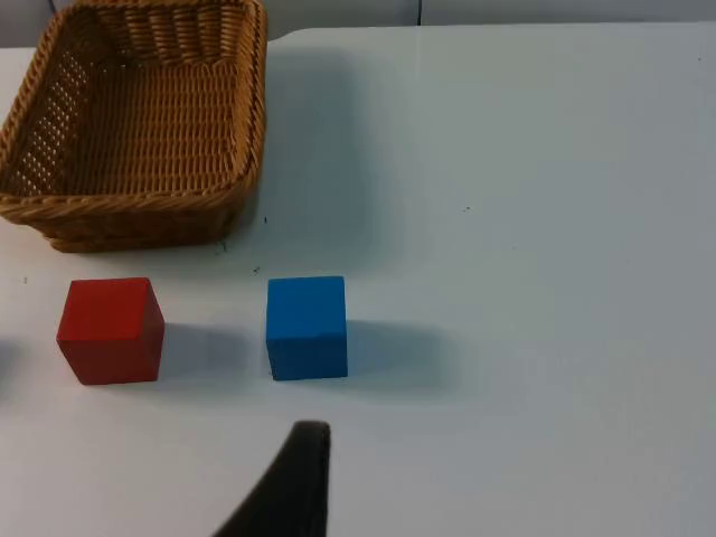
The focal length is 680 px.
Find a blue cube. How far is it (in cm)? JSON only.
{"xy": [307, 326], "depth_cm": 42.2}
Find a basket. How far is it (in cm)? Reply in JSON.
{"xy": [123, 207], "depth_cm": 46.6}
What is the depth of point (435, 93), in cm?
66.5
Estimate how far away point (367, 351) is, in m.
0.47
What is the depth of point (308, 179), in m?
0.58
